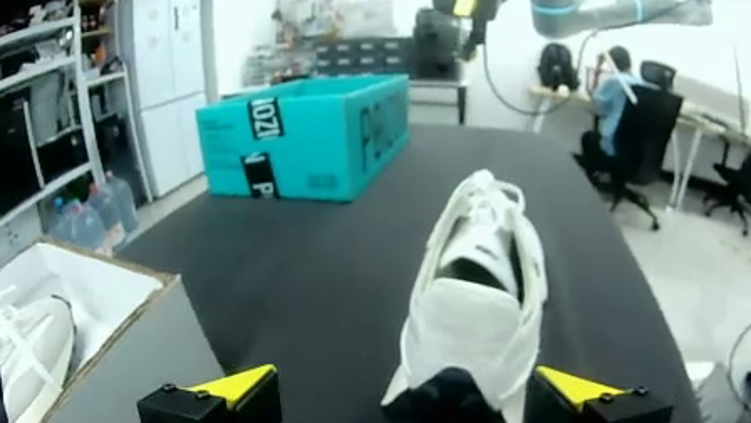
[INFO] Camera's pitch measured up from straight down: 64°
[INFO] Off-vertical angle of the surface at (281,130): 0°
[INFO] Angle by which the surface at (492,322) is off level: 76°
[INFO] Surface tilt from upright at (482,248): 80°
